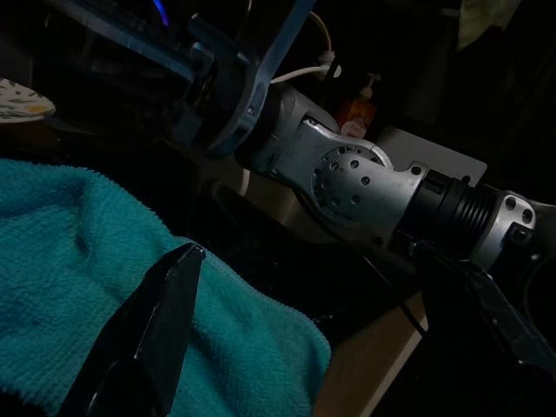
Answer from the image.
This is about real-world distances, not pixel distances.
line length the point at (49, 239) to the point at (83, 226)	1.2 cm
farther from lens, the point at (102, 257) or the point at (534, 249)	The point at (534, 249)
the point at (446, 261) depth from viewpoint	9.1 cm
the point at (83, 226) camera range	12.0 cm
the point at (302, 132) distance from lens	23.7 cm
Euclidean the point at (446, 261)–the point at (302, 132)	16.3 cm
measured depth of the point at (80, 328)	9.6 cm
